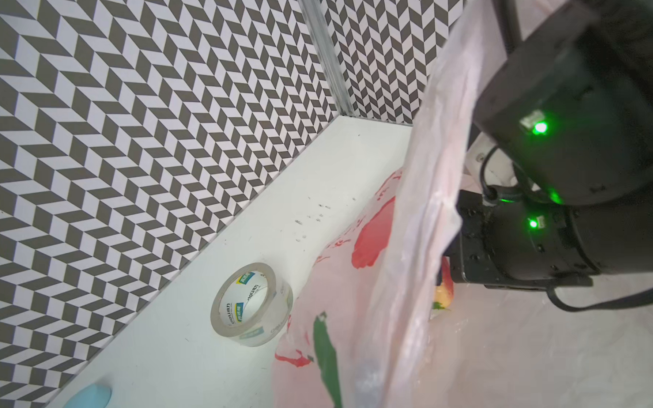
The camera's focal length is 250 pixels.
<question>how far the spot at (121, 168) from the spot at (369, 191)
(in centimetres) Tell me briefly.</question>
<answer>The real-world distance between the spot at (121, 168) and the spot at (369, 191) is approximately 41.9 cm.</answer>
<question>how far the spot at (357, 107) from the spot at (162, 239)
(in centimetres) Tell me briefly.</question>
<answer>The real-world distance between the spot at (357, 107) and the spot at (162, 239) is approximately 55.9 cm.</answer>
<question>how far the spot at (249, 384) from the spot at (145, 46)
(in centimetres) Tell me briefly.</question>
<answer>The real-world distance between the spot at (249, 384) and the spot at (145, 46) is approximately 49.5 cm.</answer>
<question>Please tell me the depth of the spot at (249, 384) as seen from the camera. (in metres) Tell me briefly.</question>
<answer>The z-distance from the camera to the spot at (249, 384) is 0.320 m.</answer>
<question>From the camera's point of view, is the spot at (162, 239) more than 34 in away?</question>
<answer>nope</answer>
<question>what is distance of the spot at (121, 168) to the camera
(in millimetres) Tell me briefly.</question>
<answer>The spot at (121, 168) has a depth from the camera of 460 mm.</answer>
